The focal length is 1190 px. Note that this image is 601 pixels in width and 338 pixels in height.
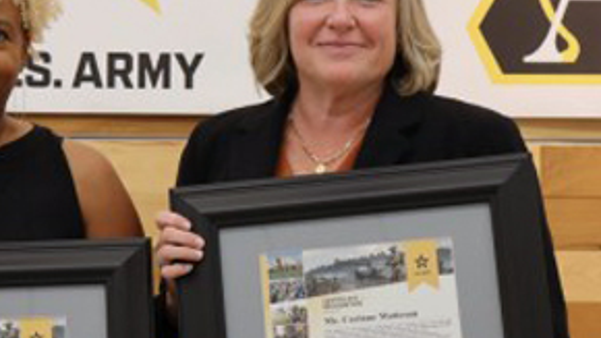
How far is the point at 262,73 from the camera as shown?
1.82 metres

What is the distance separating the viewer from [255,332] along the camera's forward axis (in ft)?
5.07

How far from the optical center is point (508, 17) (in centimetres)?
271

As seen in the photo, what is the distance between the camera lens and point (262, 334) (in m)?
1.55

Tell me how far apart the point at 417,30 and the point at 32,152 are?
1.93 ft

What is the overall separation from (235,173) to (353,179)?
24 cm

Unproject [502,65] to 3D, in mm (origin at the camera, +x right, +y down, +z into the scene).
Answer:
(448, -229, 2704)

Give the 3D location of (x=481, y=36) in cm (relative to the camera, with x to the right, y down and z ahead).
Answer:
(40, -29, 271)

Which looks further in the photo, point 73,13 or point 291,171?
point 73,13

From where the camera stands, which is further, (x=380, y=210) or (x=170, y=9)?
(x=170, y=9)

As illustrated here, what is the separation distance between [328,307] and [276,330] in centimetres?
7

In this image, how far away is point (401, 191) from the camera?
1.54 meters

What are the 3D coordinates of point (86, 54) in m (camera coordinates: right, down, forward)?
(-0.48, -0.25, 2.64)

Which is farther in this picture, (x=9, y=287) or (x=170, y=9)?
(x=170, y=9)

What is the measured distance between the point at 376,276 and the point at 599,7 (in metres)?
1.41

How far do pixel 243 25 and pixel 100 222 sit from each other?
3.29ft

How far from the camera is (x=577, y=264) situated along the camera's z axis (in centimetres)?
278

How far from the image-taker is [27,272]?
1.56m

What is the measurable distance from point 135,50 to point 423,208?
1.26m

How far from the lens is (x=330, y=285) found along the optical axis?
5.07 feet

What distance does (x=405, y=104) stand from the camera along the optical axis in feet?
5.58
